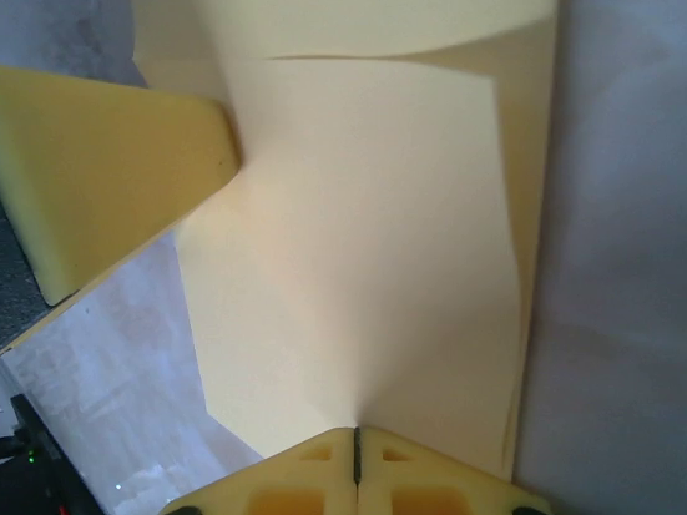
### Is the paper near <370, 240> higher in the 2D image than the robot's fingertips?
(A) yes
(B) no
A

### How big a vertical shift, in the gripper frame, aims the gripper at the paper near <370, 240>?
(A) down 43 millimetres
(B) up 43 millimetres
B

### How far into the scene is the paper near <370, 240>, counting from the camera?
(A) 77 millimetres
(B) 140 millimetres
A

